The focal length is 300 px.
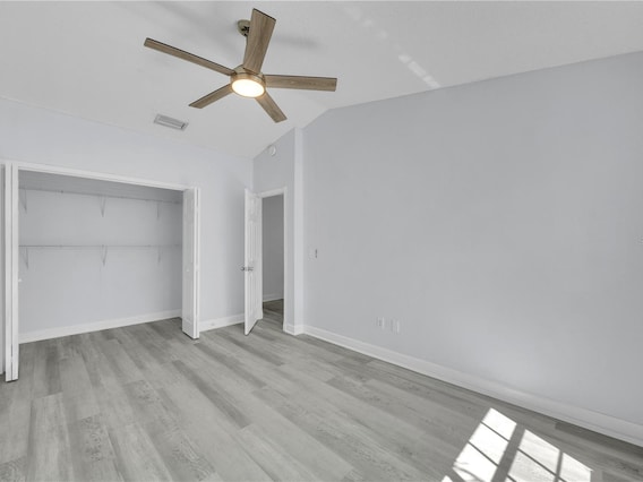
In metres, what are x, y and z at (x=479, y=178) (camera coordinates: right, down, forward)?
(1.50, -0.60, 2.87)

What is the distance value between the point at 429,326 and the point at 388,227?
117 cm

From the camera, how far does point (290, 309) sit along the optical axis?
4.55 meters

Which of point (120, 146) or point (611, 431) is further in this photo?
point (120, 146)

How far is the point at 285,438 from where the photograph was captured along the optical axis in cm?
214

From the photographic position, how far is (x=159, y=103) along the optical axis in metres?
3.56

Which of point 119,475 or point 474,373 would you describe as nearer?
point 119,475

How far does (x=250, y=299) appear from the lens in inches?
181

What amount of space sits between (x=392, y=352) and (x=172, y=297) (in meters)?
3.97

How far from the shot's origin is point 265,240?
7171 millimetres

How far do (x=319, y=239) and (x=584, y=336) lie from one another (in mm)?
2949

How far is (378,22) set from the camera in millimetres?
2246

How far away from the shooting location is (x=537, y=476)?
185cm

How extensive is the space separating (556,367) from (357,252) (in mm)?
2192

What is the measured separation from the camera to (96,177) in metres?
3.68

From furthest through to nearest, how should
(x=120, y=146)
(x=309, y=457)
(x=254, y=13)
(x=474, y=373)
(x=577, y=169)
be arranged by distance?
(x=120, y=146), (x=474, y=373), (x=577, y=169), (x=309, y=457), (x=254, y=13)

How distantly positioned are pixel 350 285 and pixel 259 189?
7.81 ft

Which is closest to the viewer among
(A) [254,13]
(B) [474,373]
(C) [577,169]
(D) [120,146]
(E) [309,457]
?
(A) [254,13]

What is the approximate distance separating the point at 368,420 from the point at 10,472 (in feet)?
7.65

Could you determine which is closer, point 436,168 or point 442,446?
point 442,446

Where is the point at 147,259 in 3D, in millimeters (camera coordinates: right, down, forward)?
(-2987, 323, 5083)

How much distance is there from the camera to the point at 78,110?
11.4 feet

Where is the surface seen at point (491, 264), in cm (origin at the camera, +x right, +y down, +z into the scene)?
(158, 22, 280)
